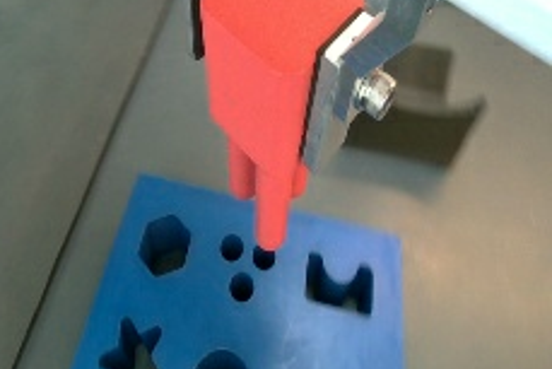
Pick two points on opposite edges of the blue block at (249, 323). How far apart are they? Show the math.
Physical size ≈ 23.1 cm
Edge pixels: (87, 323), (401, 323)
Apparent size = 401 - 87 = 314 px
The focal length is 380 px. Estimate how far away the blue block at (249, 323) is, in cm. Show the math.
Depth = focal length × physical size / apparent size = 380 × 23.1 / 314 = 28.0 cm
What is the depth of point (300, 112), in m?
0.126
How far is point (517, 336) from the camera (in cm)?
31.8
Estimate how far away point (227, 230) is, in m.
0.312
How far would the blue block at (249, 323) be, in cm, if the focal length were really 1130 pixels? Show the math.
Depth = focal length × physical size / apparent size = 1130 × 23.1 / 314 = 83.1 cm
